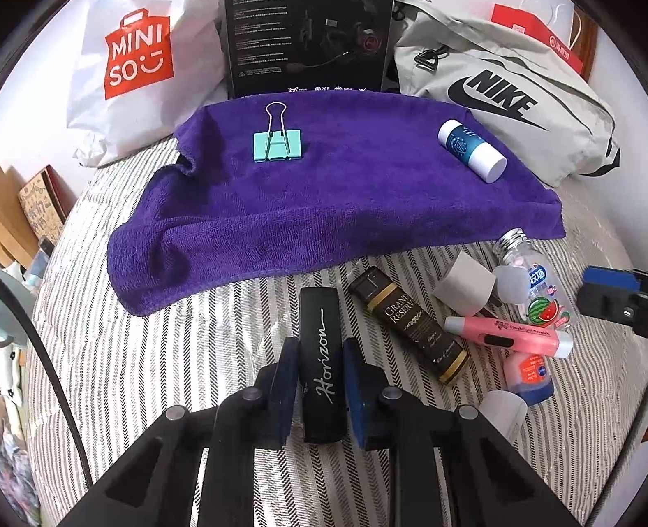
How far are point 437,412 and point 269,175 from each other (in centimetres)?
19.1

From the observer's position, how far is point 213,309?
0.134 metres

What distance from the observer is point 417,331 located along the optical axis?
121 mm

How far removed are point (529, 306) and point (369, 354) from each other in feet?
0.367

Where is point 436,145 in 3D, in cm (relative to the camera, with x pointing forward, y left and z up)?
(24.3, -12.6, 13.5)

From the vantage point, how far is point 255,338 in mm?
126

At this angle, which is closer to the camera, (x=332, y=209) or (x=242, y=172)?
(x=332, y=209)

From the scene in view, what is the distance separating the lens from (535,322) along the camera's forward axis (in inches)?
4.58

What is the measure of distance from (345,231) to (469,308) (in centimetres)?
8.3

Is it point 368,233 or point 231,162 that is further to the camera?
point 231,162

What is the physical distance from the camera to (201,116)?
0.208m

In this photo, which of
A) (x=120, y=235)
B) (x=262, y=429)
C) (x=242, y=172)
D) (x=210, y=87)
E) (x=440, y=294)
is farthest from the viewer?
(x=210, y=87)

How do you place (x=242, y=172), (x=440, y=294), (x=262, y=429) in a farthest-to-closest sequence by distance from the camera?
1. (x=242, y=172)
2. (x=440, y=294)
3. (x=262, y=429)

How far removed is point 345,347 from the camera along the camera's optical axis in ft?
0.370

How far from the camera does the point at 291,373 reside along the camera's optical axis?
3.63 inches

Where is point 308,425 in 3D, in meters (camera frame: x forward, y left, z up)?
(0.095, 0.007, -0.071)

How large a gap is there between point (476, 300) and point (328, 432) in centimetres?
10.2

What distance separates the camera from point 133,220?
11.6cm

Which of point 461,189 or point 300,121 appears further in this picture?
point 300,121

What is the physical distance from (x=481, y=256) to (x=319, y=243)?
0.123m

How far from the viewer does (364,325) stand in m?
0.132

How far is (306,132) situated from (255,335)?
0.673 ft

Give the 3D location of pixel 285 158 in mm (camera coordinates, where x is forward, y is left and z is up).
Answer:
(203, 33, 91)
